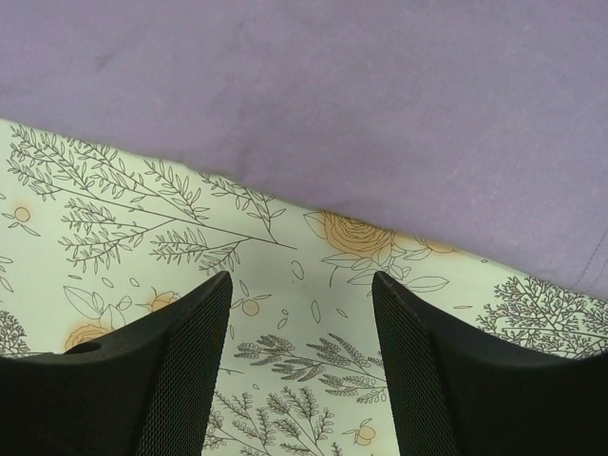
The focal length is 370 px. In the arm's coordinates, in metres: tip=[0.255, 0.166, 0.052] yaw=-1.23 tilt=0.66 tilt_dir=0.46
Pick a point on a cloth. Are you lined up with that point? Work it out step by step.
Cloth: at (446, 121)
Spot straight below the gripper: (309, 253)
Offset right in the picture ≈ 0.062 m
Offset up in the picture ≈ 0.064 m
Picture right, in the arm's axes = (cos(yaw), sin(yaw)) = (cos(-1.23), sin(-1.23)) = (0.334, -0.942)
Picture up, in the arm's axes = (-sin(yaw), cos(yaw)) = (0.942, 0.334)
Move = offset right × picture right + offset up × picture up = 0.062 × (0.334, -0.942) + 0.064 × (0.942, 0.334) = (0.081, -0.037) m
Goal = tip + move = (0.255, 0.166) + (0.081, -0.037) = (0.336, 0.129) m
Distance to move = √(0.081² + (-0.037)²) = 0.089 m
Lined up (within 0.02 m)? 0.089 ≥ 0.02, so no
